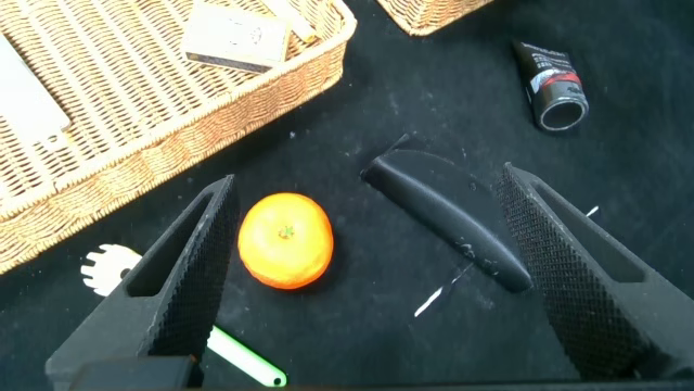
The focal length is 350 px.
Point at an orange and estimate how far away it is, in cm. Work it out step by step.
Location: (285, 232)
Opposite edges: (286, 193), (286, 288)
Span in the image = 288 - 193 = 95 px
Actual span ≈ 7.1 cm
Distance = focal length × actual span / span in the image = 350 × 7.1 / 95 = 26.2 cm
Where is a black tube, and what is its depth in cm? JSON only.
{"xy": [548, 72], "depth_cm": 37.9}
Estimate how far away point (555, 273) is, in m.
0.09
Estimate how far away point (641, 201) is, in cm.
38.0
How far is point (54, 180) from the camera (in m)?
0.23
